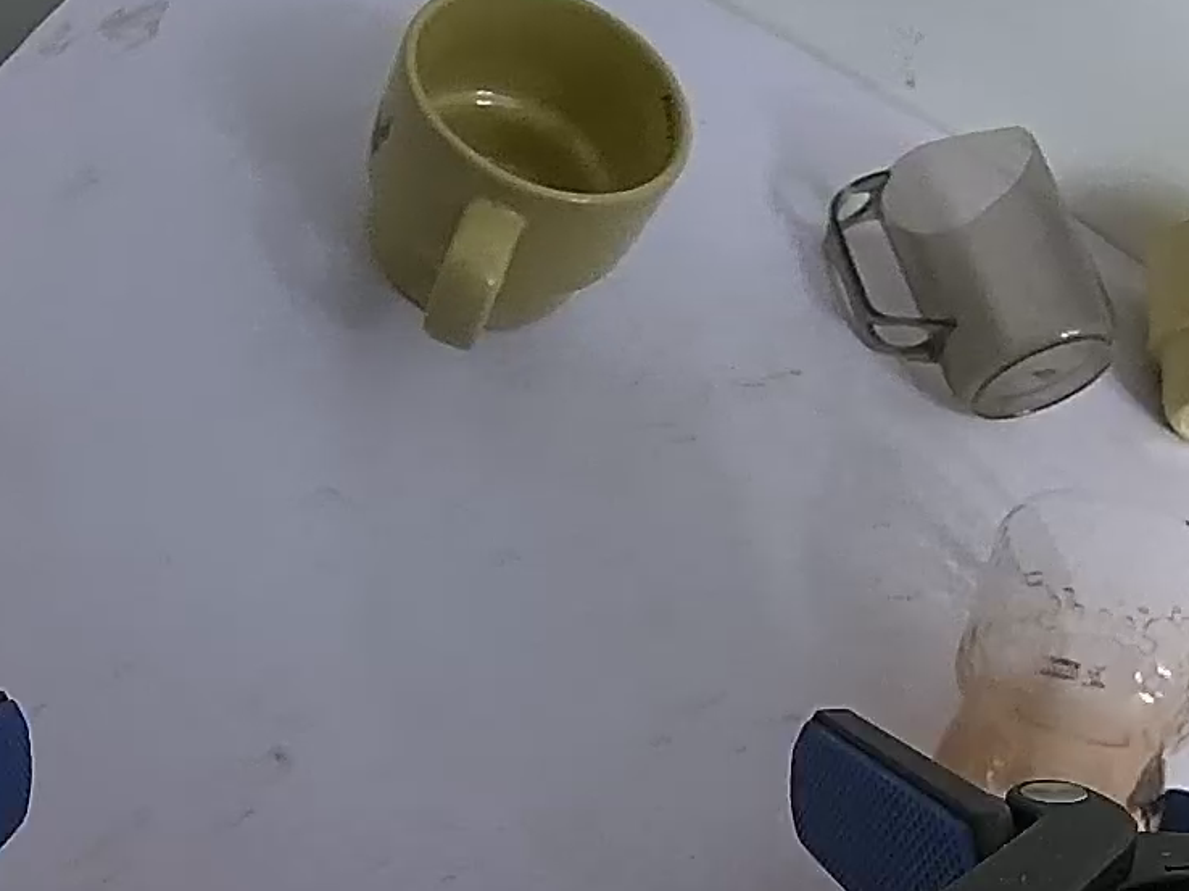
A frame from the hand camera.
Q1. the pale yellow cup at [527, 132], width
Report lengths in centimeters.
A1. Around 8.0 cm

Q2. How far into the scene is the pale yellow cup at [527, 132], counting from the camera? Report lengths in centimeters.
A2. Around 37.6 cm

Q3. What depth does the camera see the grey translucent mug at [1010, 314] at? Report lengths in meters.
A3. Around 0.380 m

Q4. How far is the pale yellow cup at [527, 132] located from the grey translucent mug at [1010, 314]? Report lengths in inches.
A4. Around 7.0 in

